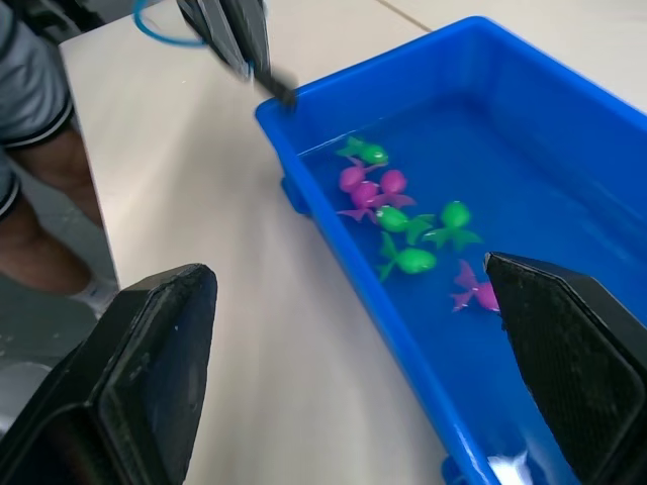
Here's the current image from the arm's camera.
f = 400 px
Query: Range to the surface at (269, 330)?
Options: 15.4cm | 26.2cm
Result: 26.2cm
Query: What distance is there between the surface at (451, 79) and the surface at (219, 214)?
Options: 21.4cm | 37.5cm
Result: 21.4cm
Query: Is the surface at (339, 238) nearer to the camera than the surface at (197, 122), or the other way round?
Options: the surface at (197, 122) | the surface at (339, 238)
Result: the surface at (339, 238)
Query: Quick one: depth of the surface at (287, 166)?
Options: 47.9cm | 22.8cm | 100.9cm
Result: 22.8cm
Query: The surface at (112, 378) is how far from the surface at (269, 330)?
Options: 45.7cm | 98.3cm | 9.9cm | 21.2cm
Result: 21.2cm
Query: Please tell me the depth of the surface at (112, 378) as seen from the camera.
Options: 5.4cm | 13.7cm | 8.6cm | 3.4cm
Result: 5.4cm
